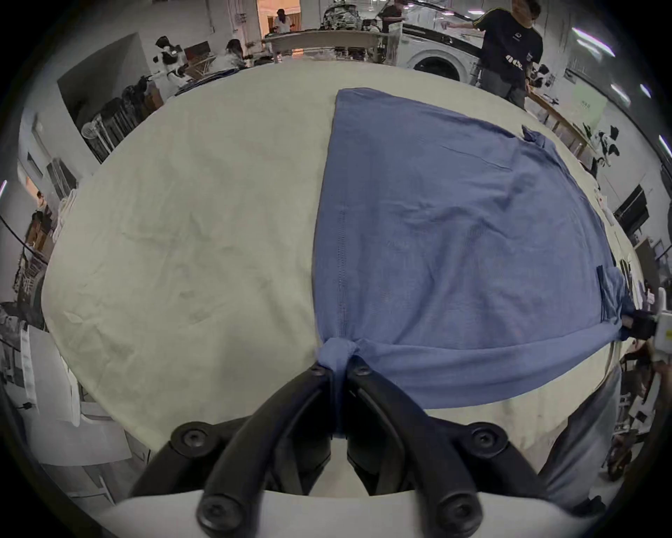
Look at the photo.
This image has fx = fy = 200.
How far from the camera would you say the surface at <289, 172> is?
179 mm
What's the distance from my viewpoint to the surface at <273, 385>?
145 mm
Length of the straight line joining the surface at <274, 383> and the surface at <273, 385>?
3 mm
Please tell me the depth of the surface at <422, 366> as seen from the camera.
139 mm
